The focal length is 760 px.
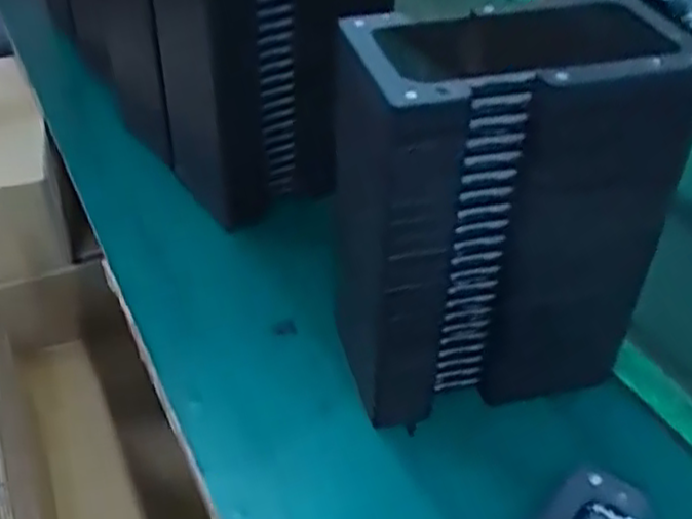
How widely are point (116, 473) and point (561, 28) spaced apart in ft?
2.564

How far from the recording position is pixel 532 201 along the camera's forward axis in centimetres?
45.8

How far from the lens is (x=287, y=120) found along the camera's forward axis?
2.379 ft

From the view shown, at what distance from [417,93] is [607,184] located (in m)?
0.145

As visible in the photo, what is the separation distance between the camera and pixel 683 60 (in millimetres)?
414

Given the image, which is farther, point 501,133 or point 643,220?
point 643,220

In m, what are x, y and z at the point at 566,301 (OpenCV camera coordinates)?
(0.146, 0.028, 0.514)

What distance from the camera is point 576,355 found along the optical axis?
0.550 m

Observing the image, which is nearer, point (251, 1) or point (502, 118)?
point (502, 118)

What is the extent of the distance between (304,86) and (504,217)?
0.305 metres

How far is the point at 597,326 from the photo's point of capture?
1.769 feet

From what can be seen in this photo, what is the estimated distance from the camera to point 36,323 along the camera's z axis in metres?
0.977

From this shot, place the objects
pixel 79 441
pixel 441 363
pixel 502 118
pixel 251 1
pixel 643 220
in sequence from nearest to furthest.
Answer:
pixel 502 118
pixel 643 220
pixel 441 363
pixel 251 1
pixel 79 441

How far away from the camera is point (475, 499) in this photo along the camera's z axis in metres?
0.491

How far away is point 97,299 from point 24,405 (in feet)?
0.535

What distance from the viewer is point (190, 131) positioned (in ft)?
3.159

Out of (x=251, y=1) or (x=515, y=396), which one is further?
(x=251, y=1)

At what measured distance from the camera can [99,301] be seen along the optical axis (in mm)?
975

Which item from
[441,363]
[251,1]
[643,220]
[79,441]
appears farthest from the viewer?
[79,441]

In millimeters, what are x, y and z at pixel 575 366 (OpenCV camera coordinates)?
(164, 77, 557)

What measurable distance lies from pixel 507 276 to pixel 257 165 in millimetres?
406

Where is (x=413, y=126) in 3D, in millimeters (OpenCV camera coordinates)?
(34, -68, 390)

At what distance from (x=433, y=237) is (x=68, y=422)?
27.35 inches
